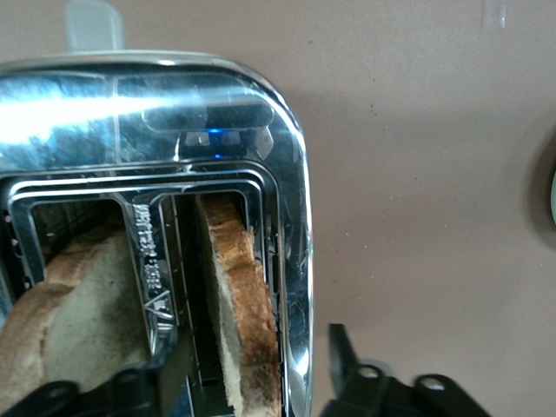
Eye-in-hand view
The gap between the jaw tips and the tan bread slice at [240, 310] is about 39mm.
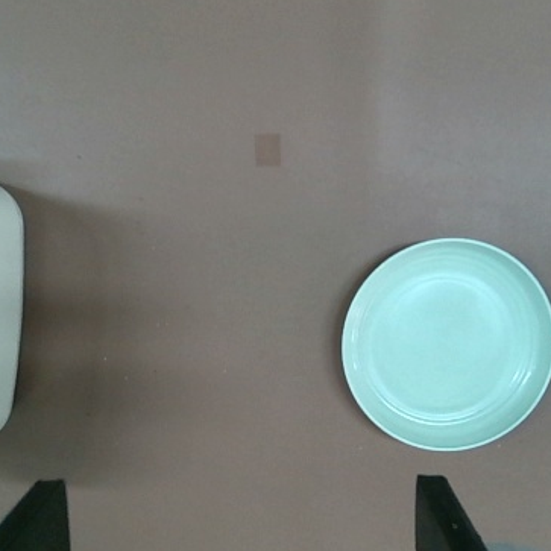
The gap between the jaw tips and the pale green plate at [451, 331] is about 425mm.
